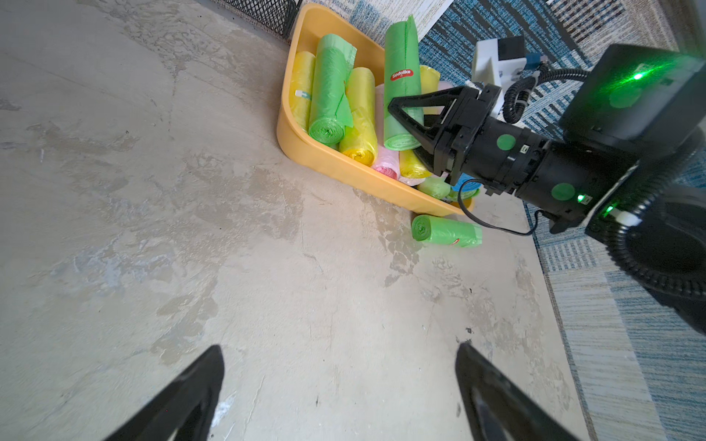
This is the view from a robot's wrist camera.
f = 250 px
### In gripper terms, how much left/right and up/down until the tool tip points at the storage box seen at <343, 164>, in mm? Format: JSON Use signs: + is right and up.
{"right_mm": 2, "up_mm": 4}

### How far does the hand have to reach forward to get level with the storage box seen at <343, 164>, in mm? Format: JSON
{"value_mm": 228}

